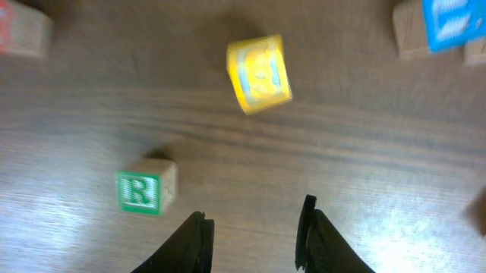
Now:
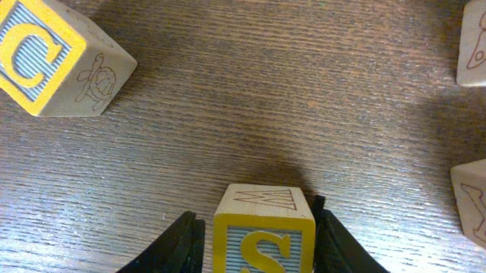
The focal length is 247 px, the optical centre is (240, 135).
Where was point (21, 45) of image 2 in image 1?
out of view
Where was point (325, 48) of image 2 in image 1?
out of view
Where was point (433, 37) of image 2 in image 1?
out of view
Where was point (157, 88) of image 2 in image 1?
out of view
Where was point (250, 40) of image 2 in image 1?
out of view
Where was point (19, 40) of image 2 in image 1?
out of view
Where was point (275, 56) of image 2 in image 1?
out of view
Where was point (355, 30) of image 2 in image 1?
out of view
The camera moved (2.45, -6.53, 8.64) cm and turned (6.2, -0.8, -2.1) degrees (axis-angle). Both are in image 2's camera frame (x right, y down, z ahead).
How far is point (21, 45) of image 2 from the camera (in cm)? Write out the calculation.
In image 1: out of view, so can't triangulate
Depth by eye: about 7.6 cm
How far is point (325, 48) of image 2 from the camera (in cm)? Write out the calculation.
In image 1: out of view, so can't triangulate
Depth by eye: about 9.6 cm
